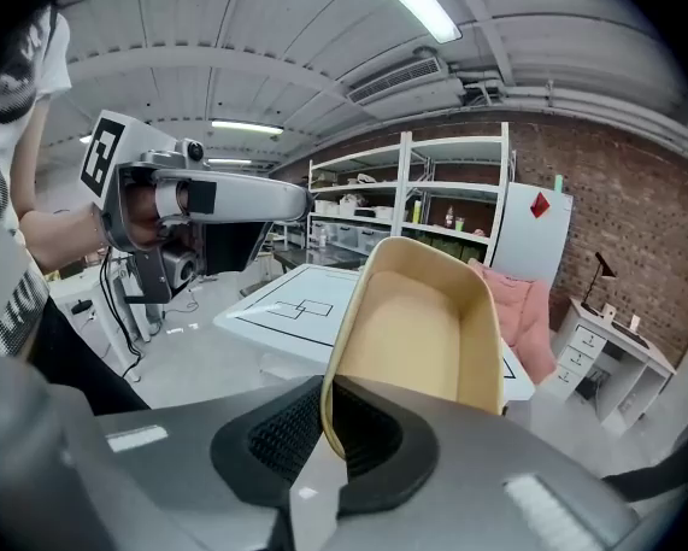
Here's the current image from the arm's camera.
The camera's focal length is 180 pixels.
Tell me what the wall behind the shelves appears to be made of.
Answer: Brick
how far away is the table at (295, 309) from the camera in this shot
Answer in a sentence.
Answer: It's roughly 53 centimetres from the lens.
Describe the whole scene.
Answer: A gripper in the foreground holds a pale yellow, open container by its edge, while a person on the left has a hand in another gripper-like device with a black-and-white marker on it. Behind them are a white table with black line markings, white shelves holding various items, a pink chair or cushion and a white desk with a lamp. The room has a brick wall and a white ceiling with strip lights.
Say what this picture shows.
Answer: A wide-angle view of a gripper holding a pale yellow container in a workshop-like room, with a person operating another handheld device on the left.
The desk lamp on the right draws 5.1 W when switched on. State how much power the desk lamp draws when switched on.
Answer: 5.1 W
